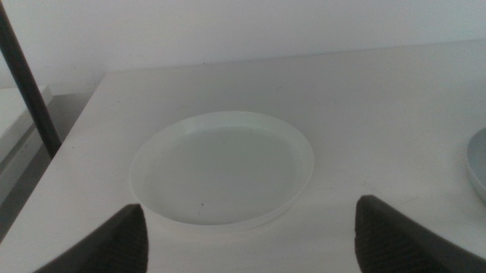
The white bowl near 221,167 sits 9.9 inches from the gripper's fingertips.
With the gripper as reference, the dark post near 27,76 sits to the left.
